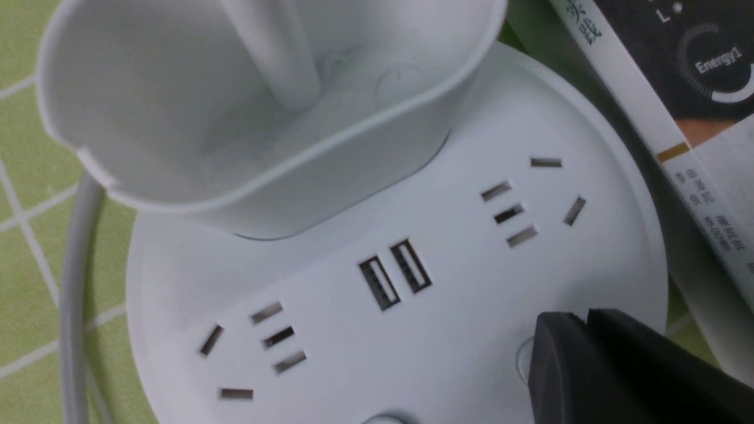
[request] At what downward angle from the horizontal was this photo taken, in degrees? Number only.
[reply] 82
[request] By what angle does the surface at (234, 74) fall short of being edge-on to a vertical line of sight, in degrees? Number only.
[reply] 0
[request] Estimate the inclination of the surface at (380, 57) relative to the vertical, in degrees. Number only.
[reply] 86
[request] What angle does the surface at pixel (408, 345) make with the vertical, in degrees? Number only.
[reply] 86
